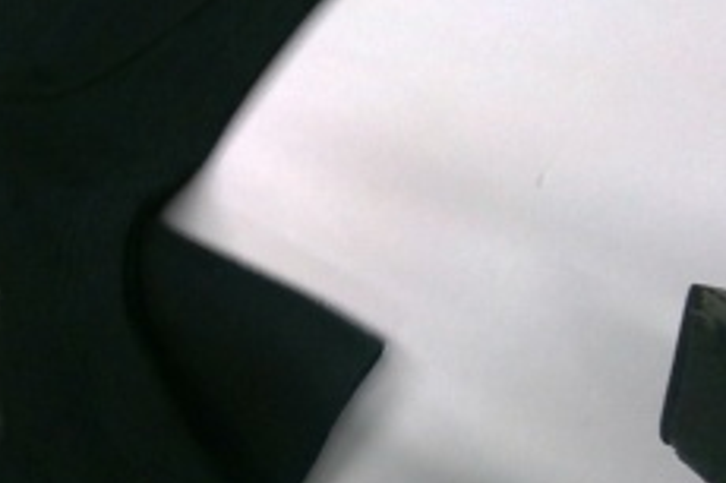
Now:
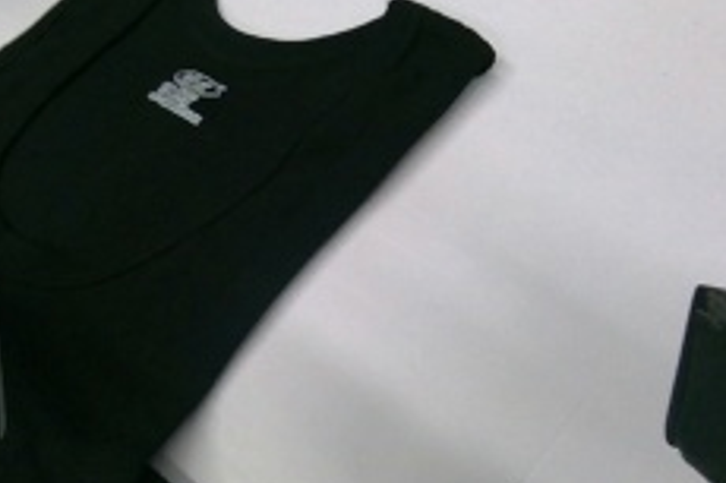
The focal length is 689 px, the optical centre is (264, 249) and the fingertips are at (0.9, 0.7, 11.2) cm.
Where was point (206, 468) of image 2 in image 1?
[215, 218]
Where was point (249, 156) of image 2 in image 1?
out of view
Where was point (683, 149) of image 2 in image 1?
out of view
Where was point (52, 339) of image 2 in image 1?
[43, 138]
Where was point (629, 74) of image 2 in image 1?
out of view
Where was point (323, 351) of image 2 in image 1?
[323, 101]
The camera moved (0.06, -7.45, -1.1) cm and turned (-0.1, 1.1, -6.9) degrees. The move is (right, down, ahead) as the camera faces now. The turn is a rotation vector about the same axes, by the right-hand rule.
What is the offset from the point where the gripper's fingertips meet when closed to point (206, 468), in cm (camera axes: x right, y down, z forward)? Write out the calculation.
Same point in image 1: (215, 218)
Lens distortion: small
With the camera's turn undone = (215, 218) rotated by (0.1, -1.1, 6.9) degrees = (206, 210)
Parallax in y = 210 - 468 = -258 px
Pixels from centre = 210 - 249 = -39 px
Depth = (focal length * move down - pixels from centre * move ahead) / parallax = (689 * (-7.45) - (-39) * (-1.1)) / (-258) = (-5133.05 - 42.9) / (-258) = -5175.95 / (-258) = 20.1 cm
Right of the camera = (x - centre x) * depth / focal length = (206 - 264) * 20.1 / 689 = -1.7 cm
Down from the camera = (y - centre y) * depth / focal length = (468 - 249) * 20.1 / 689 = 6.4 cm
From the fingertips = (right, down, depth) - fingertips = (-1.7, 6.4, 20.1) - (0.9, 0.7, 11.2) = (-2.6, 5.7, 8.9) cm
Is that point where the fingertips would close? no
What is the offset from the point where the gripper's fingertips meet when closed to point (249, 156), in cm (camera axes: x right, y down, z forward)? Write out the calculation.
Same point in image 1: out of view, so can't triangulate
Depth by eye ≈ 26.1 cm
Right of the camera = (x - centre x) * depth / focal length = (249 - 264) * 26.1 / 689 = -0.6 cm
Down from the camera = (y - centre y) * depth / focal length = (156 - 249) * 26.1 / 689 = -3.5 cm
From the fingertips = (right, down, depth) - fingertips = (-0.6, -3.5, 26.1) - (0.9, 0.7, 11.2) = (-1.5, -4.2, 14.9) cm
Is that point where the fingertips would close? no
